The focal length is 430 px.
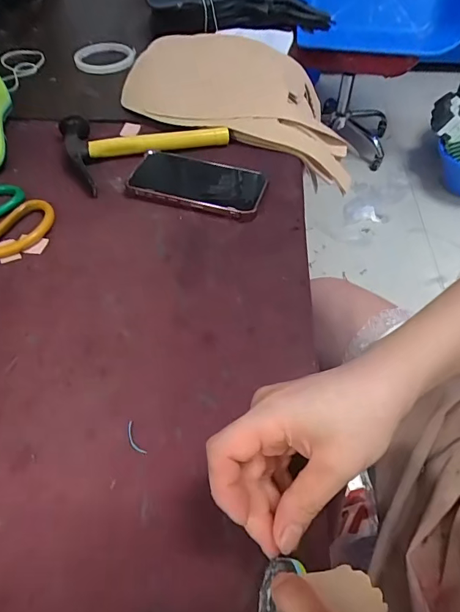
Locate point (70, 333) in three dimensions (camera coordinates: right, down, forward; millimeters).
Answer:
(-137, 24, 369)

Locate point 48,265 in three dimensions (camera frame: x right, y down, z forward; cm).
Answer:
(-17.5, -3.9, 41.4)

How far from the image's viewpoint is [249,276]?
0.408 metres

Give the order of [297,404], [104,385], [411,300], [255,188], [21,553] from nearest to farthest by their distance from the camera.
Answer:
[297,404]
[21,553]
[104,385]
[255,188]
[411,300]

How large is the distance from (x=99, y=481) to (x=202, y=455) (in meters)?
0.071

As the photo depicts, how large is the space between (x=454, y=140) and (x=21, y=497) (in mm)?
1558

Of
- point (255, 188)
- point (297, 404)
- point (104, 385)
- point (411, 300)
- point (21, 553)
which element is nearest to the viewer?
point (297, 404)

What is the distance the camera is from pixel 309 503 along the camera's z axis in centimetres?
23.4

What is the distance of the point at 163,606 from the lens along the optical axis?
9.73 inches

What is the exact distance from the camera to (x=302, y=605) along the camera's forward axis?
7.14 inches

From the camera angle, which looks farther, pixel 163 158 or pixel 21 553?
pixel 163 158

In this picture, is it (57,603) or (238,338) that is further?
(238,338)

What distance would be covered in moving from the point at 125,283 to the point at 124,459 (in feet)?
0.549

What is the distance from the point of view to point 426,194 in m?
1.501

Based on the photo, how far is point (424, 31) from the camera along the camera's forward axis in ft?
4.372

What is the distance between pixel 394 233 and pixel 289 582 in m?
1.364

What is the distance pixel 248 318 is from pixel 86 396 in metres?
0.148

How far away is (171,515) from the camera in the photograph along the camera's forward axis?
276 millimetres

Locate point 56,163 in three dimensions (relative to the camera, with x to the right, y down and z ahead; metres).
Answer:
(-0.201, -0.165, 0.495)

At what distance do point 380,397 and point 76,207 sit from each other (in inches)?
14.66

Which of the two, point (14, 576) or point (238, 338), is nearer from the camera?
point (14, 576)

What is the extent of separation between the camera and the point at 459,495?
32.5 centimetres

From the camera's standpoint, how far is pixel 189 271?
41.0 cm
